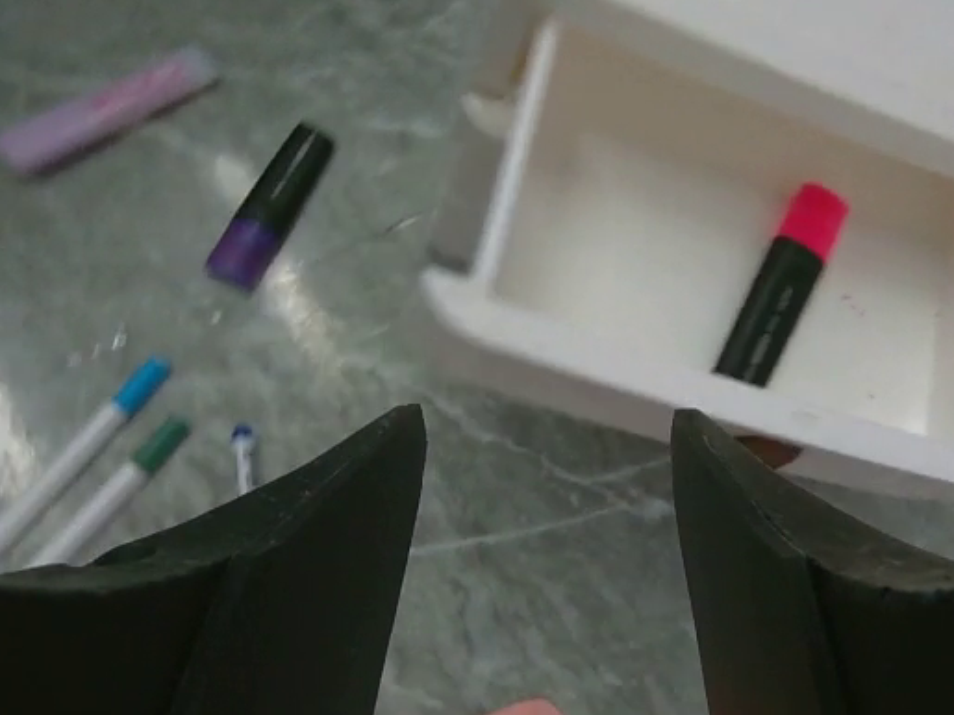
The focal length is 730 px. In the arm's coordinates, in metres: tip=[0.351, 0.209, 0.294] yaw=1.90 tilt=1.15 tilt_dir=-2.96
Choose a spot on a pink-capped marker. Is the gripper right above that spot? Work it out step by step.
Pink-capped marker: pixel (50, 137)
Spot straight below the gripper: (404, 485)
Offset right in the picture ≈ -0.195 m
Offset up in the picture ≈ 0.173 m
Picture right, in the arm's axes = (cos(yaw), sin(yaw)) = (cos(1.90), sin(1.90)) = (-0.323, 0.946)
Picture up, in the arm's axes = (-sin(yaw), cos(yaw)) = (-0.946, -0.323)
Move = offset right × picture right + offset up × picture up = -0.195 × (-0.323, 0.946) + 0.173 × (-0.946, -0.323) = (-0.101, -0.240) m
Target = tip + move = (0.351, 0.209) + (-0.101, -0.240) = (0.250, -0.031) m
Length of the move = √((-0.101)² + (-0.240)²) = 0.260 m
Lined up (within 0.02 m)? 0.260 ≥ 0.02, so no
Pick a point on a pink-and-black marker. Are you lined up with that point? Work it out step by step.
Pink-and-black marker: pixel (801, 249)
Spot straight below the gripper: (404, 485)
Offset right in the picture ≈ 0.147 m
Offset up in the picture ≈ 0.097 m
Picture right, in the arm's axes = (cos(yaw), sin(yaw)) = (cos(1.90), sin(1.90)) = (-0.323, 0.946)
Picture up, in the arm's axes = (-sin(yaw), cos(yaw)) = (-0.946, -0.323)
Move = offset right × picture right + offset up × picture up = 0.147 × (-0.323, 0.946) + 0.097 × (-0.946, -0.323) = (-0.139, 0.108) m
Target = tip + move = (0.351, 0.209) + (-0.139, 0.108) = (0.212, 0.317) m
Length of the move = √((-0.139)² + 0.108²) = 0.176 m
Lined up (within 0.02 m)? 0.176 ≥ 0.02, so no
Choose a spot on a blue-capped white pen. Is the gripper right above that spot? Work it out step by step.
Blue-capped white pen: pixel (13, 521)
Spot straight below the gripper: (404, 485)
Offset right in the picture ≈ -0.183 m
Offset up in the picture ≈ -0.022 m
Picture right, in the arm's axes = (cos(yaw), sin(yaw)) = (cos(1.90), sin(1.90)) = (-0.323, 0.946)
Picture up, in the arm's axes = (-sin(yaw), cos(yaw)) = (-0.946, -0.323)
Move = offset right × picture right + offset up × picture up = -0.183 × (-0.323, 0.946) + (-0.022) × (-0.946, -0.323) = (0.080, -0.166) m
Target = tip + move = (0.351, 0.209) + (0.080, -0.166) = (0.431, 0.043) m
Length of the move = √(0.080² + (-0.166)²) = 0.184 m
Lined up (within 0.02 m)? 0.184 ≥ 0.02, so no
